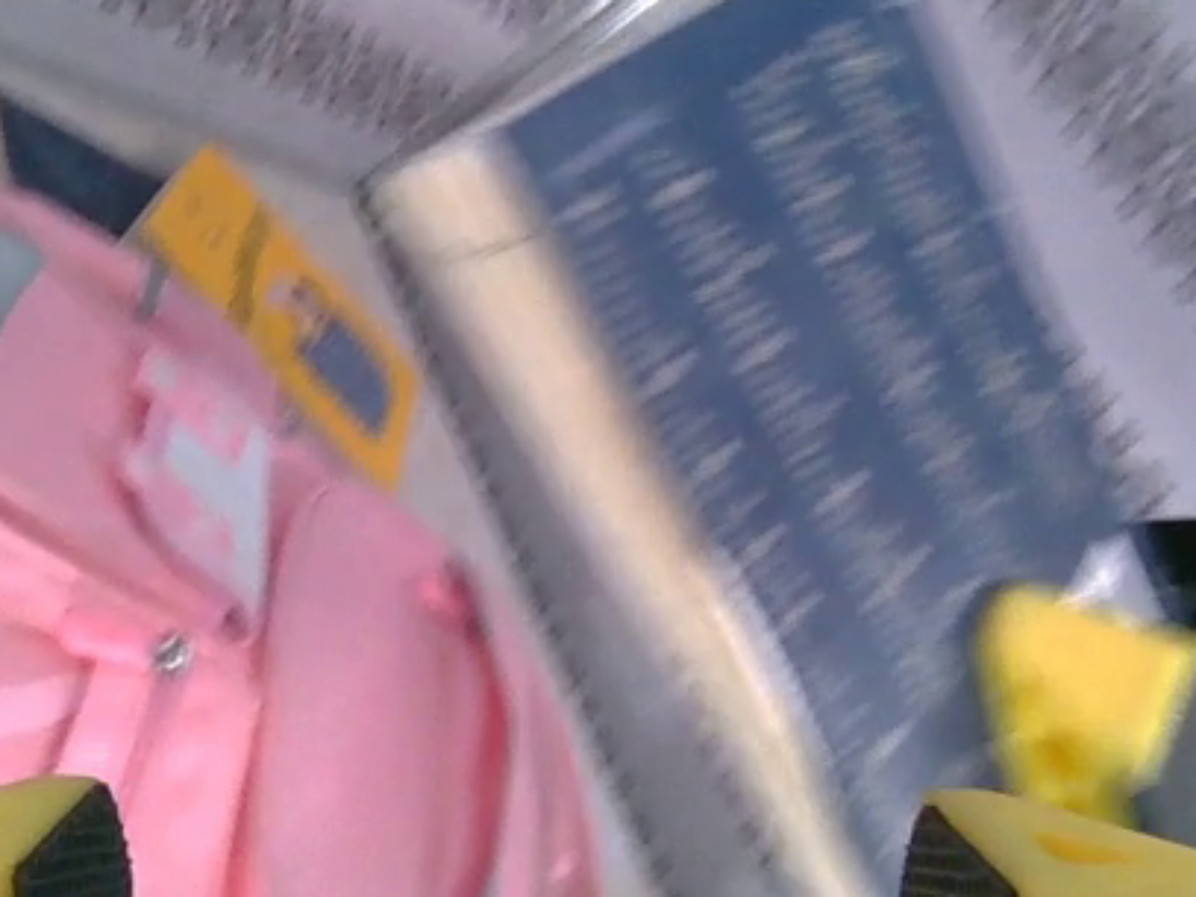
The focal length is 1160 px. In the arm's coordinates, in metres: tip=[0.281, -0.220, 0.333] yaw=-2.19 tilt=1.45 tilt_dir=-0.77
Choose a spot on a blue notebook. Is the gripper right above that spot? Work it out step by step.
Blue notebook: pixel (847, 439)
Going straight down, the gripper lands: below the picture
Offset right in the picture ≈ 0.072 m
Offset up in the picture ≈ 0.109 m
Picture right, in the arm's axes = (cos(yaw), sin(yaw)) = (cos(-2.19), sin(-2.19)) = (-0.580, -0.814)
Picture up, in the arm's axes = (-sin(yaw), cos(yaw)) = (0.814, -0.580)
Move = offset right * picture right + offset up * picture up = 0.072 * (-0.580, -0.814) + 0.109 * (0.814, -0.580) = (0.047, -0.122) m
Goal = tip + move = (0.281, -0.220) + (0.047, -0.122) = (0.328, -0.342) m
Length of the move = sqrt(0.047^2 + (-0.122)^2) = 0.131 m
Lined up (within 0.02 m)? 0.131 >= 0.02, so no
